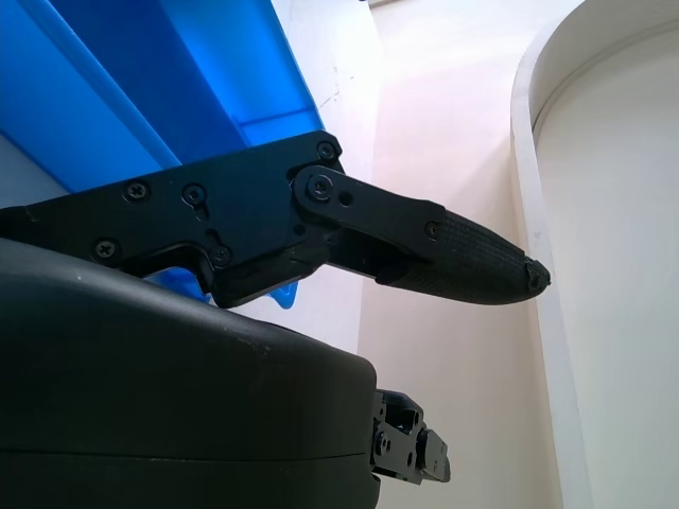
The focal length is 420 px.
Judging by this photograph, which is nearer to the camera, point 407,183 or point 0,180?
point 0,180

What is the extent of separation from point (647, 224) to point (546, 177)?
12.1 centimetres

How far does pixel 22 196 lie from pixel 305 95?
0.177 m

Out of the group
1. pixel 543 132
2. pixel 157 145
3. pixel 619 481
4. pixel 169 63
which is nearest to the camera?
pixel 157 145

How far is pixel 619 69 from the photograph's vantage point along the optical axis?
1.726 ft

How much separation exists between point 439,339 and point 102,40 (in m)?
0.420

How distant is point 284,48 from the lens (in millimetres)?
262

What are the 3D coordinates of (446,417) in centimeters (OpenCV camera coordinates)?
(10.7, 17.7, 45.5)

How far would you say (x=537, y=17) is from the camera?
0.634 meters

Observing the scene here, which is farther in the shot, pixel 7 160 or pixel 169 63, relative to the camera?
pixel 169 63

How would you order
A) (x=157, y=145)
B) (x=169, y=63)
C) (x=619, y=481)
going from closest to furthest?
1. (x=157, y=145)
2. (x=169, y=63)
3. (x=619, y=481)

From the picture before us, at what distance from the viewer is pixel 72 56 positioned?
0.442 ft

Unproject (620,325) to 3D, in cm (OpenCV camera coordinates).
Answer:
(28.1, 7.2, 42.7)

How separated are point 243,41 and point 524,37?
1.757 feet

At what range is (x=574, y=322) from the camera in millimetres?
446

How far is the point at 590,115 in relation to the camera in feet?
1.708

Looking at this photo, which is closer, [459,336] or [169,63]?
[169,63]

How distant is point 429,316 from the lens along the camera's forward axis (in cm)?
50.6

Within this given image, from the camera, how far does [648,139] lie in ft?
1.577

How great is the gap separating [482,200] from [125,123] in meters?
0.480

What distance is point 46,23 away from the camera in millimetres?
127

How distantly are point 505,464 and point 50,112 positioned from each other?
460 millimetres

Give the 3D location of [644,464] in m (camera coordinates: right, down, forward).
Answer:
(0.272, 0.193, 0.380)
